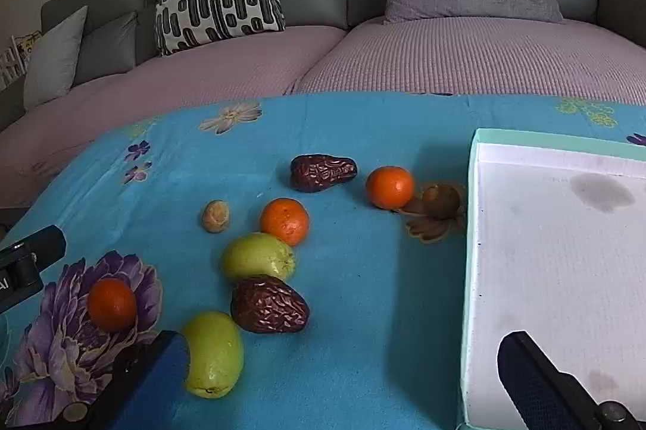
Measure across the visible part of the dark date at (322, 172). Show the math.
True size: about 5.5 cm
Endpoints: (291, 175), (356, 170)
Apparent size = sqrt((356 - 291)^2 + (175 - 170)^2) = 65 px
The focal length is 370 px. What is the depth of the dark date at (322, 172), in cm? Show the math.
Distance = focal length * true size / apparent size = 370 * 5.5 / 65 = 31.3 cm
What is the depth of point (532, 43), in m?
0.492
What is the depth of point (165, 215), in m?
0.316
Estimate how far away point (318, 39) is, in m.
0.794
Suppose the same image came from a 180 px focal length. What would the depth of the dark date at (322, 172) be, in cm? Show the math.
Distance = focal length * true size / apparent size = 180 * 5.5 / 65 = 15.2 cm
